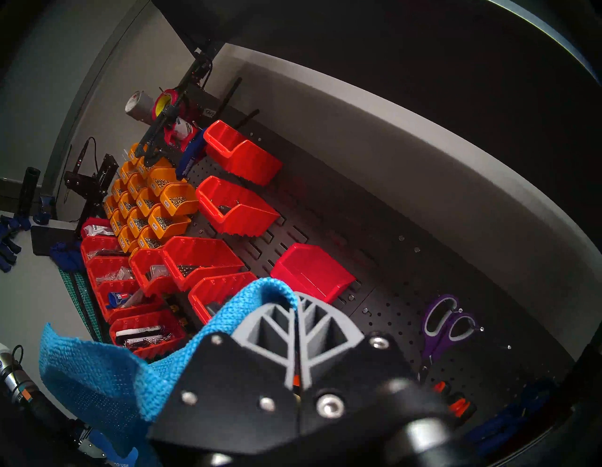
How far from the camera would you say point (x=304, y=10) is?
Approximately 32.2 centimetres.
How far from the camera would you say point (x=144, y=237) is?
Approximately 64.4 centimetres.
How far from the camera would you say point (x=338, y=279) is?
Approximately 45.1 centimetres.
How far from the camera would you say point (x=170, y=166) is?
Approximately 70.8 centimetres.
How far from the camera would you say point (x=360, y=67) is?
Approximately 40.0 centimetres.
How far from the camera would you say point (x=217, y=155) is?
Approximately 43.6 centimetres.
